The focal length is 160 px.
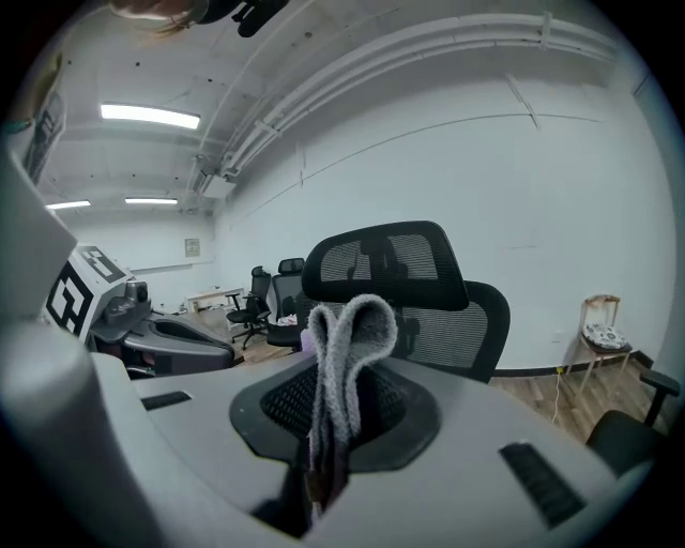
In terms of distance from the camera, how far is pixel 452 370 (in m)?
0.25

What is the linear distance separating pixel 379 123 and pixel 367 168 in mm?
506

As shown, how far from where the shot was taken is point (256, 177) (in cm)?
242.2

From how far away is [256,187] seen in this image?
2.42 metres

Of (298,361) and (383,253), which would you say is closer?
(298,361)

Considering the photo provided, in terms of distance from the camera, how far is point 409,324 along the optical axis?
314 mm

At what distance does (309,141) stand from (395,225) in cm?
216.5

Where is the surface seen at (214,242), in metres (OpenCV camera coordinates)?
(-3.723, -0.855, 3.882)

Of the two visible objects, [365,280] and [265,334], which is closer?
[365,280]

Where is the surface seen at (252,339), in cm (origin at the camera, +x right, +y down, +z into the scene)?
(-136.2, 100.2, 210.2)

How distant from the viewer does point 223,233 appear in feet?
11.16

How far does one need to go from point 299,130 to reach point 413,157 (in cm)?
173.6

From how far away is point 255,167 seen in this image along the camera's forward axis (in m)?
2.43

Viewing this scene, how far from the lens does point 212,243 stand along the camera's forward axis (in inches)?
155.12

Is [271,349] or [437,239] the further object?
[271,349]

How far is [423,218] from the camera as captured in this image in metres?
1.15

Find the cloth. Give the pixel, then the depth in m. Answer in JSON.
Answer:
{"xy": [344, 331], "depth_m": 0.078}

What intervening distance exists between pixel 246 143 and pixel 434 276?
2561mm
